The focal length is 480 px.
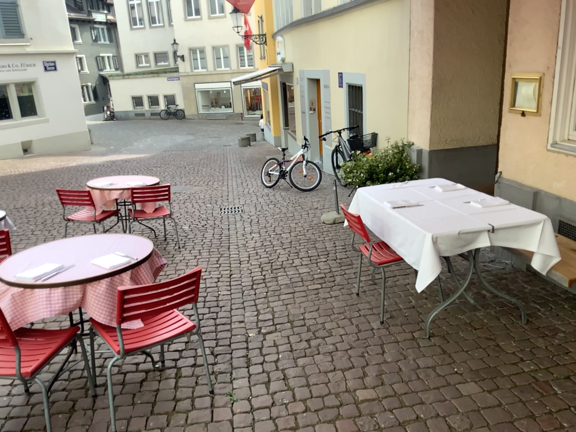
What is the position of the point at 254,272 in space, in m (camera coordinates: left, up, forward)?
(0.27, -0.53, 4.53)

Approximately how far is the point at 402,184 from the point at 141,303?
94.6 inches

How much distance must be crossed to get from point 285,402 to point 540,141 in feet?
9.03

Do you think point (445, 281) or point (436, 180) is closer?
point (445, 281)

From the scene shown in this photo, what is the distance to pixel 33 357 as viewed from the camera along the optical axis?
7.73ft

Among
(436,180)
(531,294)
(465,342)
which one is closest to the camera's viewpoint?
(465,342)

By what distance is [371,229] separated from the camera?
3686 millimetres

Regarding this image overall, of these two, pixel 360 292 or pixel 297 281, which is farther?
pixel 297 281

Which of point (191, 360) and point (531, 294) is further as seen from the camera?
point (531, 294)

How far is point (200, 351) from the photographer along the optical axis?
10.2ft

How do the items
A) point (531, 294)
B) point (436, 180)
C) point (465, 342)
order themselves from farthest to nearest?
point (436, 180), point (531, 294), point (465, 342)

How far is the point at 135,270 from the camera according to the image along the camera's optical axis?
8.52 feet

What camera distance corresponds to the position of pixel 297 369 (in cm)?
278

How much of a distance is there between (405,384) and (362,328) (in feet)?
2.31

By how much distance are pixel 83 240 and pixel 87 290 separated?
0.68 m

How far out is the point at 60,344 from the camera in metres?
2.42

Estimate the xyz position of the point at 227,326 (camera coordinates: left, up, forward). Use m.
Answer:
(0.41, -0.80, 3.46)

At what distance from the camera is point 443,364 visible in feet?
8.75

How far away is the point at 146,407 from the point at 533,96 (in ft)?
11.4

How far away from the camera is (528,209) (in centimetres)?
357

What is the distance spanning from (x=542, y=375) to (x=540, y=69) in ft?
7.50

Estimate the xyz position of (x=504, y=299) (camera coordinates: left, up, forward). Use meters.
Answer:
(-1.57, -0.59, 3.40)

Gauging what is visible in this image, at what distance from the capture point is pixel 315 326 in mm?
3314
